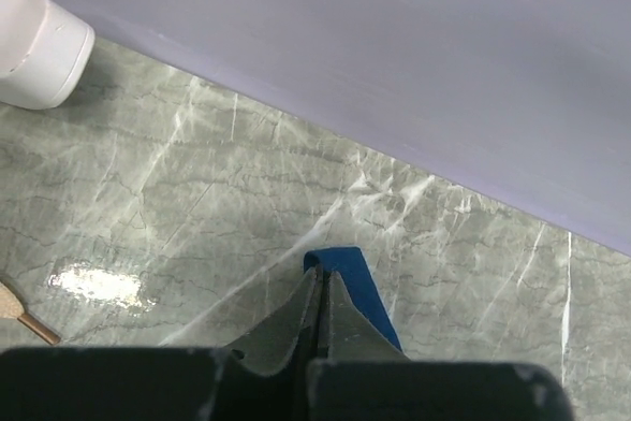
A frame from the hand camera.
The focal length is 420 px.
Question: What is the lateral distance, with direction, from the gripper tips to the navy cloth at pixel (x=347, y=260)?
Answer: 0.8 cm right

Question: How far past the fingertips, in the pointing direction, is the navy cloth?
Answer: 1.7 cm

